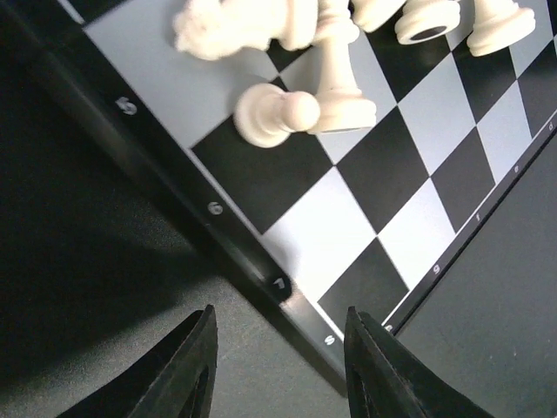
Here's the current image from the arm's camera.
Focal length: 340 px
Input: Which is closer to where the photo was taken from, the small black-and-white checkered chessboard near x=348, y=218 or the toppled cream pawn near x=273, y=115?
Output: toppled cream pawn
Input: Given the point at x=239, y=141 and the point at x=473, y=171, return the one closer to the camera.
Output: point at x=239, y=141
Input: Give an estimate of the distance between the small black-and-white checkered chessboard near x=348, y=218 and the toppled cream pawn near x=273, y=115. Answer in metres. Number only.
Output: 0.043
